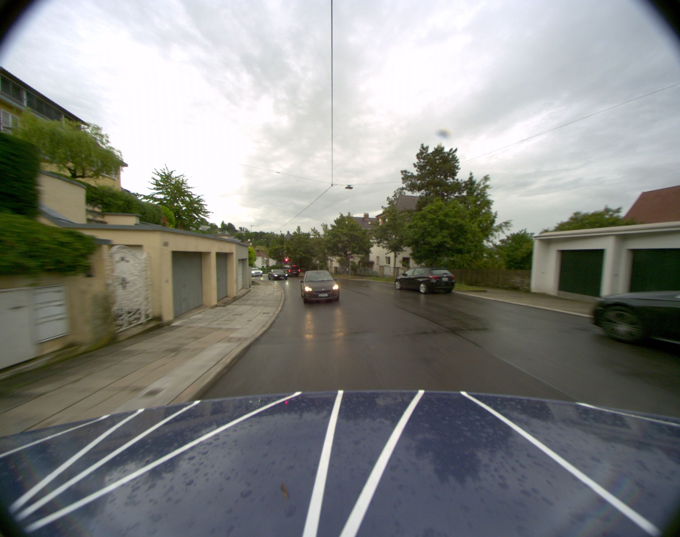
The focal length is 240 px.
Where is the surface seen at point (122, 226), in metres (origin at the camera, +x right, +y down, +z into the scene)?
(-10.40, -2.12, 11.37)

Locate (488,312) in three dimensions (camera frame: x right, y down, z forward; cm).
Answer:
(522, 146, 845)

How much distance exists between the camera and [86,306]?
4.23m

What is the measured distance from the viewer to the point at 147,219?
1480 cm

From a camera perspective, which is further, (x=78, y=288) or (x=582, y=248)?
(x=582, y=248)

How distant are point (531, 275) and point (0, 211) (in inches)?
732

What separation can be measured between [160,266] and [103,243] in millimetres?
1297

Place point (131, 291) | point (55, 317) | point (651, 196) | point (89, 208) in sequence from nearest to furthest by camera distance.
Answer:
point (55, 317) < point (131, 291) < point (89, 208) < point (651, 196)

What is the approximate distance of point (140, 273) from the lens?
19.0 feet

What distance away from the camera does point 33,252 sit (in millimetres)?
3327

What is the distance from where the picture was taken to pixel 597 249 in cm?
1045

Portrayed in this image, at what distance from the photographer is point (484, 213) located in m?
20.9

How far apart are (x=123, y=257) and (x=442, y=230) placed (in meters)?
16.2

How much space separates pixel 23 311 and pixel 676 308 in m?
9.75

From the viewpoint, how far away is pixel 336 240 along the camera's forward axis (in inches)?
1202

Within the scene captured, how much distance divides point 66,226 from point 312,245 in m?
33.7

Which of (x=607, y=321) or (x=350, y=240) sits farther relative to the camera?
(x=350, y=240)

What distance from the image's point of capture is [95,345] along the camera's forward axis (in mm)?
4319

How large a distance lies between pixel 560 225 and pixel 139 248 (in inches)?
842

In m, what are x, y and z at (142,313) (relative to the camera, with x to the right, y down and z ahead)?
(-4.88, 1.05, 5.86)

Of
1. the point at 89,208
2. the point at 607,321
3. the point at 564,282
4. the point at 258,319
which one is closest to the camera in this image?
the point at 607,321

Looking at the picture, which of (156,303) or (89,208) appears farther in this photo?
(89,208)

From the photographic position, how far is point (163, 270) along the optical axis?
244 inches
